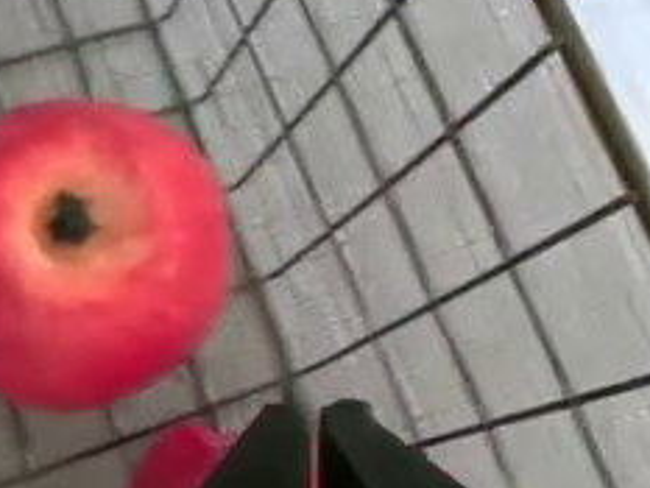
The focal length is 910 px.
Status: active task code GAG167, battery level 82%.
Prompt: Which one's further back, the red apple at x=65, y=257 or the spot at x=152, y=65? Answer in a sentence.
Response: Measured from the camera, the farther of the red apple at x=65, y=257 and the spot at x=152, y=65 is the spot at x=152, y=65.

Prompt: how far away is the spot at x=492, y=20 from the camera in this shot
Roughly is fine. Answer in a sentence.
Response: The spot at x=492, y=20 lies at roughly 300 millimeters from the camera.

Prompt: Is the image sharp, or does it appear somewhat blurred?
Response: The image appears somewhat blurred and lacks fine detail.

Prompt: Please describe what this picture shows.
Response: The picture shows a red apple in a dark wire basket over a pale grey surface, with dark gripper fingers and a partly visible pinkish-red object at the bottom edge.

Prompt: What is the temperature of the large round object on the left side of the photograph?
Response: Cannot be determined from the photograph.

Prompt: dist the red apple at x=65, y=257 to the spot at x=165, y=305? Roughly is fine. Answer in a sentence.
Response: The spot at x=165, y=305 lies at a distance from the red apple at x=65, y=257 of about 22 millimeters.

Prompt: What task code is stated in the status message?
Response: The stated task code is GAG167.

